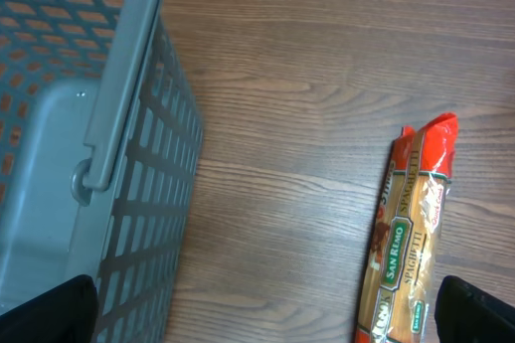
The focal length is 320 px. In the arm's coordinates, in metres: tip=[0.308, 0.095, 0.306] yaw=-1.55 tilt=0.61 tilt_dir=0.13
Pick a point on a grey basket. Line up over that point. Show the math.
Grey basket: at (73, 128)
Where the gripper would land: (278, 244)
Offset right in the picture ≈ -0.283 m
Offset up in the picture ≈ 0.152 m
Picture right, in the arm's axes = (cos(yaw), sin(yaw)) = (cos(-1.55), sin(-1.55)) = (0.021, -1.000)
Picture up, in the arm's axes = (-sin(yaw), cos(yaw)) = (1.000, 0.021)
Move = offset right × picture right + offset up × picture up = -0.283 × (0.021, -1.000) + 0.152 × (1.000, 0.021) = (0.146, 0.286) m
New position = tip + move = (0.308, 0.095) + (0.146, 0.286) = (0.454, 0.381) m
Length of the move = √(0.146² + 0.286²) = 0.321 m
Lined up before the move (within 0.02 m)? 0.321 ≥ 0.02, so no
